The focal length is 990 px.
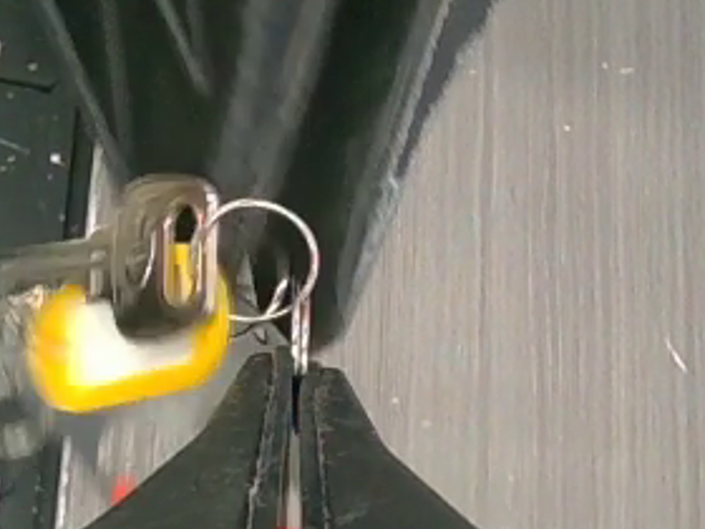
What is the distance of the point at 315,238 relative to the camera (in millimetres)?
171

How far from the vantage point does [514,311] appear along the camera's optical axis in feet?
1.91

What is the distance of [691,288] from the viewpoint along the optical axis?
64.3 centimetres

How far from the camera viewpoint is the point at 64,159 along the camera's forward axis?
0.48 metres

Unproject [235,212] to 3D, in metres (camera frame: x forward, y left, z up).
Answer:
(0.160, 0.019, 0.008)

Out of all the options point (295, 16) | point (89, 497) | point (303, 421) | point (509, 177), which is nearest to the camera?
point (303, 421)

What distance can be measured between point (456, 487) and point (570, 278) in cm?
14.7

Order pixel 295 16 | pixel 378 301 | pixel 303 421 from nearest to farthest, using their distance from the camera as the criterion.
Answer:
1. pixel 303 421
2. pixel 295 16
3. pixel 378 301

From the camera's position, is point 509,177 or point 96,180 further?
point 509,177

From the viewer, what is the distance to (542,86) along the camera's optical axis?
615 millimetres

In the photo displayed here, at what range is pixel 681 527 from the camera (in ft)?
2.01

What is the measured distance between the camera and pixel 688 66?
2.198ft

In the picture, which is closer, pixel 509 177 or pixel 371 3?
pixel 371 3

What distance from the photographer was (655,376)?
0.62m

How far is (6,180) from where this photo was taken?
1.531 ft

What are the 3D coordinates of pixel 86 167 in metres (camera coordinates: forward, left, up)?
(0.488, 0.133, 0.048)

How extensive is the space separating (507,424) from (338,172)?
426 millimetres

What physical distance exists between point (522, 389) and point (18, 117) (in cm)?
31.6

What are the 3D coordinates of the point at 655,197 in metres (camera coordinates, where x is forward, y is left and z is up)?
(0.641, -0.194, 0.043)

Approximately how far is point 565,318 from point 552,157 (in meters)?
0.10

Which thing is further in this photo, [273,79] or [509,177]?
[509,177]

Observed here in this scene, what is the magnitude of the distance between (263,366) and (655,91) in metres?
0.57

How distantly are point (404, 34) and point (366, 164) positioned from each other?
0.02 metres
